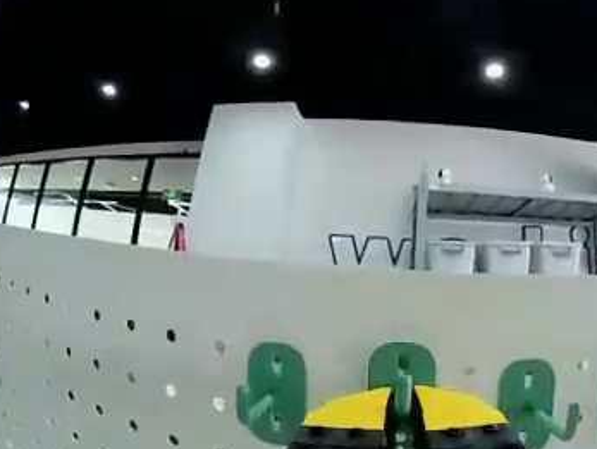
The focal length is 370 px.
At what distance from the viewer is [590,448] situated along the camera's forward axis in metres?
0.097

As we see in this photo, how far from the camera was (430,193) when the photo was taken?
2001mm

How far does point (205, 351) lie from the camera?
149mm

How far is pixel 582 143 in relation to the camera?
7.722 feet

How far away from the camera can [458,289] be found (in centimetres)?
12.9

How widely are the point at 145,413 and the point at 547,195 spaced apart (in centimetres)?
233.0

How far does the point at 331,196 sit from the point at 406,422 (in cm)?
259.4

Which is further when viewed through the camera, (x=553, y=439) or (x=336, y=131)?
(x=336, y=131)

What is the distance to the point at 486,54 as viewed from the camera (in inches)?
84.15

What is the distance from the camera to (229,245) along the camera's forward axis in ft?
8.473

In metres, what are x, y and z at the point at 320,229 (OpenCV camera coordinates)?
(0.161, 0.037, 2.627)

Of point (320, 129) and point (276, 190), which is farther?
point (320, 129)

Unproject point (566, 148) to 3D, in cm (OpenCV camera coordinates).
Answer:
(219.1, -64.9, 237.2)

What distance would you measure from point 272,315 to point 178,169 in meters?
3.815

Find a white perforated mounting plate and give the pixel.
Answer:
(95, 365)

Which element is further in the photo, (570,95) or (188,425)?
(570,95)

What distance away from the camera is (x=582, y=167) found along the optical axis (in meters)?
2.300

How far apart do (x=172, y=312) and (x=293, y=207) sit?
2547mm
